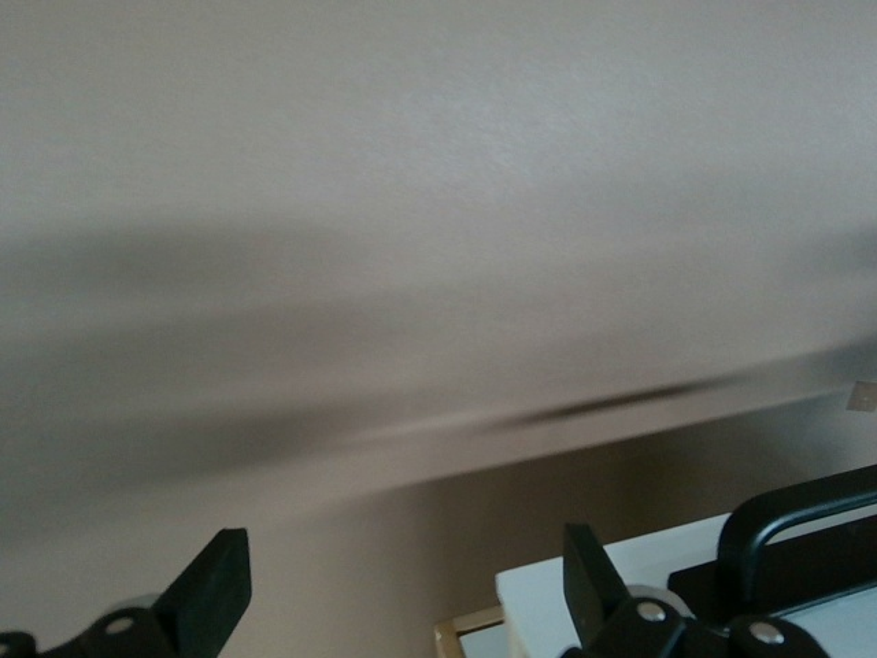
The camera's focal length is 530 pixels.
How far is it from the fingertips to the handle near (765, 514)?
13.4 cm

